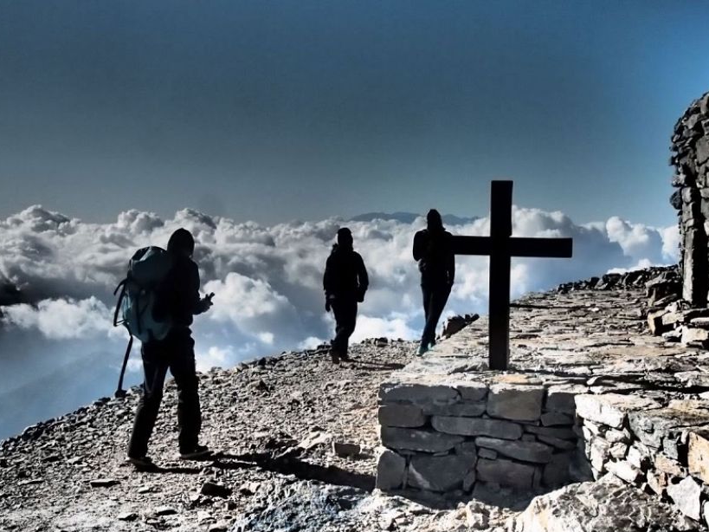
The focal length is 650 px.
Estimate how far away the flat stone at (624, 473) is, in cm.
412.9
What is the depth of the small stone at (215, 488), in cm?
574.6
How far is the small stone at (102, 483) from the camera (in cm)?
652.7
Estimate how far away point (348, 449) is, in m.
6.316
